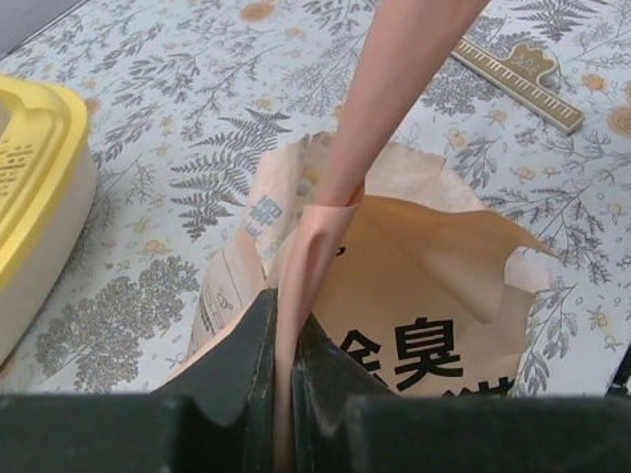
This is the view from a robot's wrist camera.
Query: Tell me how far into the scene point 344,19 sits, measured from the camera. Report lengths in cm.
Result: 57.4 centimetres
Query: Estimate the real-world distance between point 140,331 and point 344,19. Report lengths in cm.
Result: 39.9 centimetres
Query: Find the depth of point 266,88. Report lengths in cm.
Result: 52.0 centimetres
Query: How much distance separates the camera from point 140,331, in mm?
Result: 373 millimetres
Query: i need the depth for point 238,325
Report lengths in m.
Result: 0.113 metres
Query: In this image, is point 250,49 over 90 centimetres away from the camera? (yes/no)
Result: No
